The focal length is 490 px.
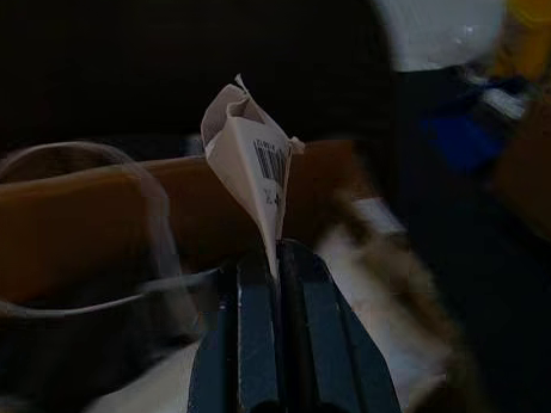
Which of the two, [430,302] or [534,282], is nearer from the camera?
[430,302]

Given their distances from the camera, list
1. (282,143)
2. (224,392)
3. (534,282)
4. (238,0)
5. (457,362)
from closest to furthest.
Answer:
(224,392), (282,143), (457,362), (238,0), (534,282)

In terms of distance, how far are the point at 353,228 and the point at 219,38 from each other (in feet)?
0.641

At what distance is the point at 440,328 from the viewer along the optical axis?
0.305 m

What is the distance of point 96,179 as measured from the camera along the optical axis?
40.6cm

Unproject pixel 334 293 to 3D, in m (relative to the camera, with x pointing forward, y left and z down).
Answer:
(0.086, -0.010, 0.015)

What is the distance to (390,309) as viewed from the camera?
305 mm

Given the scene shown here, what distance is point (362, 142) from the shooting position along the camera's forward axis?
431 millimetres

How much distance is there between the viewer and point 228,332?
80mm

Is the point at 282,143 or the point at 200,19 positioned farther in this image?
the point at 200,19

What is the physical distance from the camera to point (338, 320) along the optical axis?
0.080 meters

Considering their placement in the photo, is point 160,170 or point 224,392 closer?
point 224,392

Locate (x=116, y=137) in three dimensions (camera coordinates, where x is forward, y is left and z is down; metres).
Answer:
(0.452, 0.151, -0.065)

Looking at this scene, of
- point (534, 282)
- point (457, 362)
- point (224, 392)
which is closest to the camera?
point (224, 392)

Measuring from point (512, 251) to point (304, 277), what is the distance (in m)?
1.089

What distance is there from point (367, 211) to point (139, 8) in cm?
25.7

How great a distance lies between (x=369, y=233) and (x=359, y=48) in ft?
0.521

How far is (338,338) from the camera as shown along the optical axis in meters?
0.077

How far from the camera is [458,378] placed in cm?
28.9

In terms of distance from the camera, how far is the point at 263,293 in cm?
8.4

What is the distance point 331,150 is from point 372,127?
0.041 meters

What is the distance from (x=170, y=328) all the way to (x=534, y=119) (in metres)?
0.915

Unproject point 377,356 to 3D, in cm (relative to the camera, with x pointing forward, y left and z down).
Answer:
(7.7, -1.5, 2.3)
